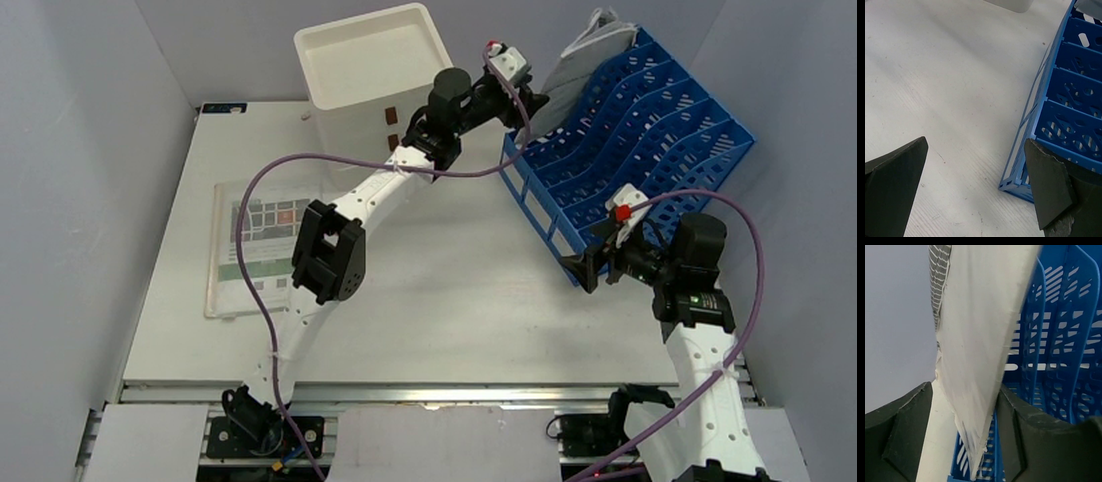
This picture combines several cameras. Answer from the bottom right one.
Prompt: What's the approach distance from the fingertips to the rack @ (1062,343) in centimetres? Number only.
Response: 13.0

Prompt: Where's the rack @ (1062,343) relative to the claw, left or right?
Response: right

